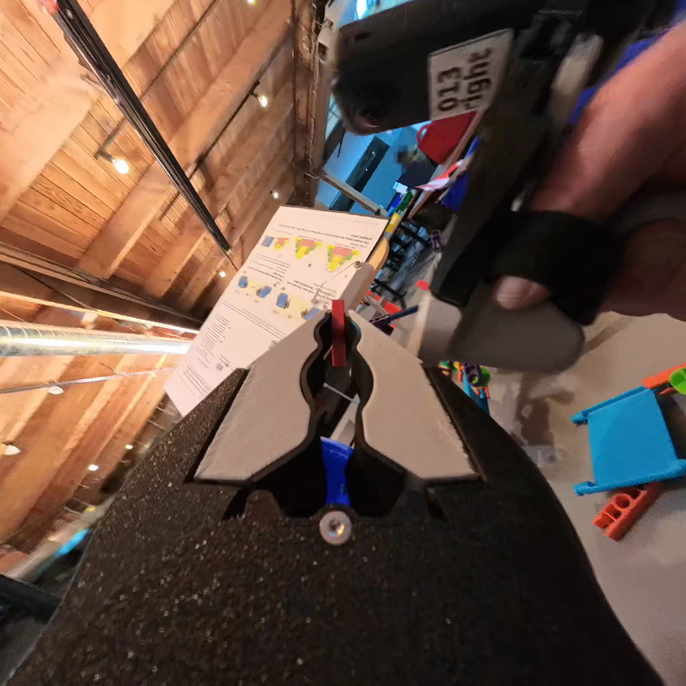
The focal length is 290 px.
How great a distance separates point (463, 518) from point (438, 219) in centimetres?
507.5

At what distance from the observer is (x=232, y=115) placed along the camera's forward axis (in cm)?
397.3

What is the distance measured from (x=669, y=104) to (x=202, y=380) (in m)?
0.560

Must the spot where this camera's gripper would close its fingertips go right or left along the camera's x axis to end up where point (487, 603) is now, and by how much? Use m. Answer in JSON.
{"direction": "right", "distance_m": 0.021}

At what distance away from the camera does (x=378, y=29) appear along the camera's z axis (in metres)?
0.119

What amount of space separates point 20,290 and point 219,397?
124.57 inches

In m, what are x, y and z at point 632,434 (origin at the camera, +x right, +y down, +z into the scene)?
(0.156, 0.050, 0.156)

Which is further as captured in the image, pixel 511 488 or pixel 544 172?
pixel 544 172

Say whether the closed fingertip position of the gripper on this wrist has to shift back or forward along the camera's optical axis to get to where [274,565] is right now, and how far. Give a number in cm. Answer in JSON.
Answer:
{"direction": "back", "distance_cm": 10.5}

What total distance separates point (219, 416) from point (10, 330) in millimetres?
2891

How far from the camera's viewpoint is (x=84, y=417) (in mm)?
4113

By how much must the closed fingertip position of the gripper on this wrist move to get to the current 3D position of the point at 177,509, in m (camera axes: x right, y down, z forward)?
(-0.033, 0.049, -0.094)

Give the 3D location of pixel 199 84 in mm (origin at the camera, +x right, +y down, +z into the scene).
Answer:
(-1588, -2861, 3185)

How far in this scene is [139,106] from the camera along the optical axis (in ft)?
7.332

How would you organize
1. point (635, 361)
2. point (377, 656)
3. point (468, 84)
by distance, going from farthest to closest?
point (635, 361), point (468, 84), point (377, 656)

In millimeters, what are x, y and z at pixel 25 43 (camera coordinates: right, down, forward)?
(-2007, -1894, 1822)

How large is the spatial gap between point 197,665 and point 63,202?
3.758m

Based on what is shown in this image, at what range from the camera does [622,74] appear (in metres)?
0.083

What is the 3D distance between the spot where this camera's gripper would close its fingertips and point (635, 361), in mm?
192

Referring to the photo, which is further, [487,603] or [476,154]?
[476,154]

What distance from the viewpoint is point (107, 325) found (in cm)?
345.7

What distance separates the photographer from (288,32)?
396.6cm

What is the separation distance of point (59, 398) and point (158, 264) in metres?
2.283

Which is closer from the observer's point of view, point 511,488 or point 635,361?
point 511,488

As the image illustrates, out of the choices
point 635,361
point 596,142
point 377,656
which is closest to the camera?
point 377,656

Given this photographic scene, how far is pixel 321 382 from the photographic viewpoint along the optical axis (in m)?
0.105

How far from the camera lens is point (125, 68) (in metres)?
2.407
